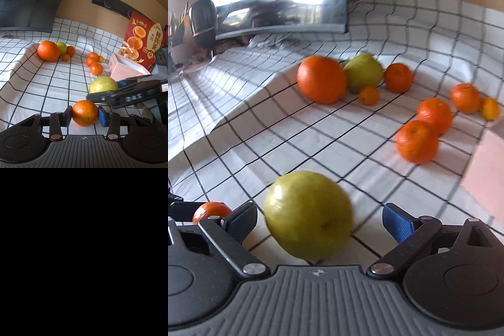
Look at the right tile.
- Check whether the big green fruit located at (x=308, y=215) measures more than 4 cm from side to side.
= Yes
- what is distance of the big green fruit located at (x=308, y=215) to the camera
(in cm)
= 12.2
